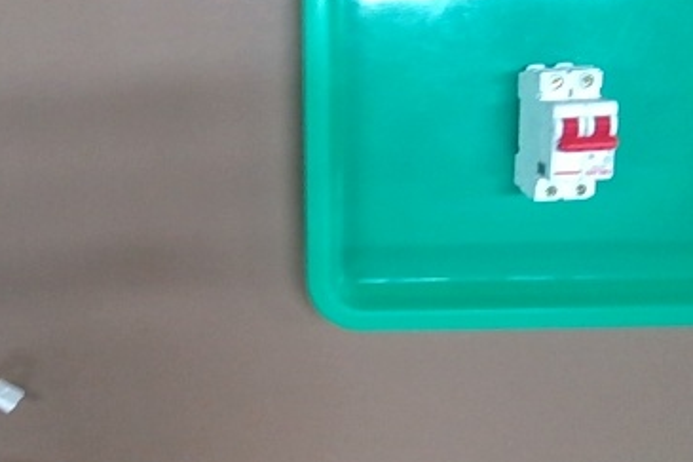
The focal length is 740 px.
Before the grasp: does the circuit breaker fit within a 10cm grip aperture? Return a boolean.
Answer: True
